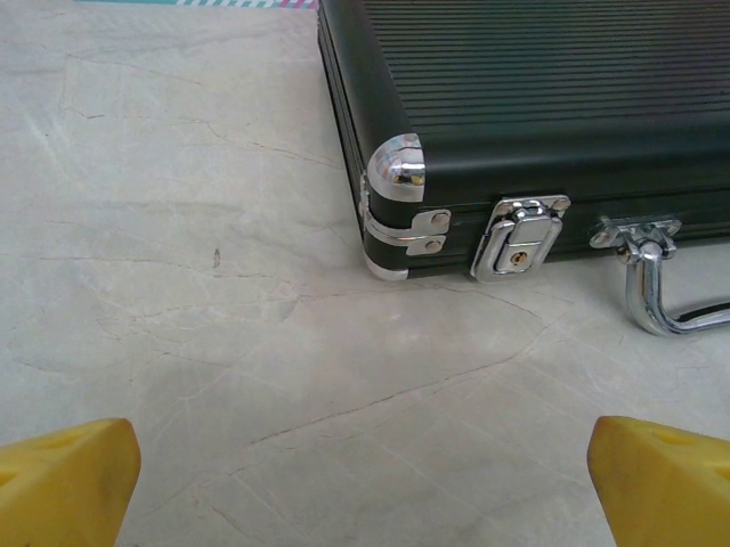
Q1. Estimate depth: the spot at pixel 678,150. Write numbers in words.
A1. Fifteen centimetres.

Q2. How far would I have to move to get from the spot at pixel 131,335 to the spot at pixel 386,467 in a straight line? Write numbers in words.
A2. Eleven centimetres.

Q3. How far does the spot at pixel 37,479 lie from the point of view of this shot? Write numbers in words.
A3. Seven centimetres.

